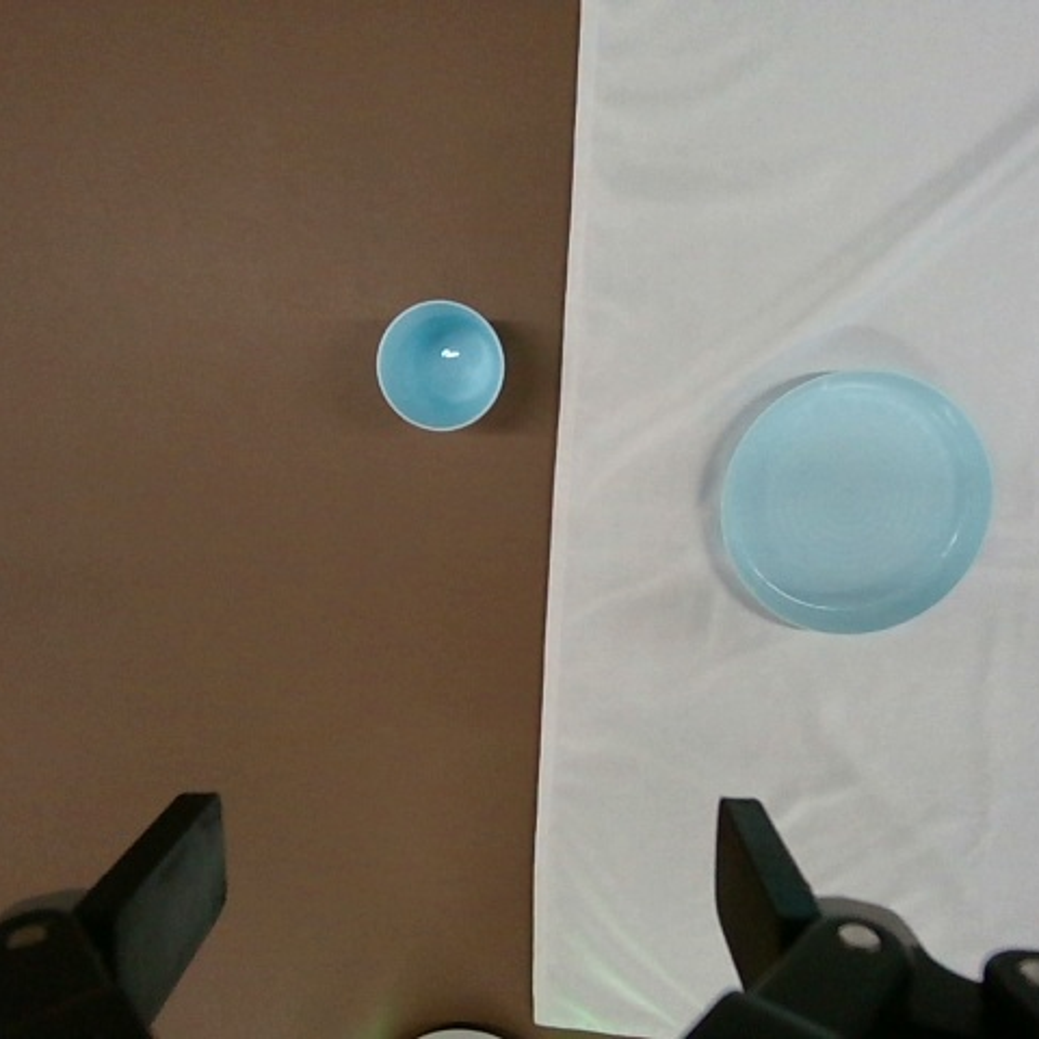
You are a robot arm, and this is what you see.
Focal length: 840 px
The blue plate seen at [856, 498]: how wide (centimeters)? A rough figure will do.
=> The estimated width of the blue plate seen at [856, 498] is 19 cm.
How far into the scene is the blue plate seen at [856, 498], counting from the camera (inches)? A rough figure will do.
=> In camera coordinates, the blue plate seen at [856, 498] has a depth of 23 in.
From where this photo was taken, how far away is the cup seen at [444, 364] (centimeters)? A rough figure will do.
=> The cup seen at [444, 364] is at a depth of 58 cm.
